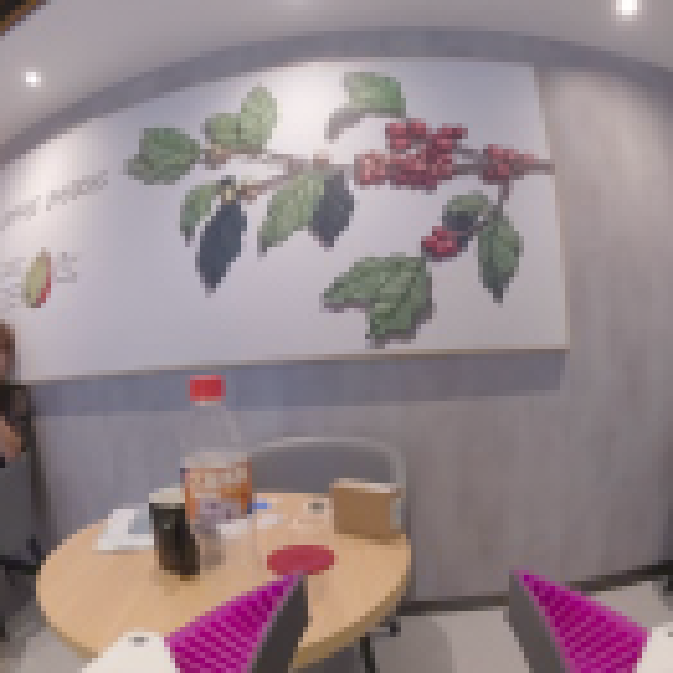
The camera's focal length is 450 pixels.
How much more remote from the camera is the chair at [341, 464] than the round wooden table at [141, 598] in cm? about 101 centimetres
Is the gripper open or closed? It is open.
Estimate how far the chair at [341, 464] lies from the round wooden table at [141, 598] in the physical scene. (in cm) about 105 centimetres
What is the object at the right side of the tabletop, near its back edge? It is a small brown box.
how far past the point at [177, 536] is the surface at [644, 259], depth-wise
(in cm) about 99 centimetres
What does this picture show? A gripper with magenta pads is in front of a round wooden table holding a few items, with a large botanical picture of leaves and red berries on the wall behind.
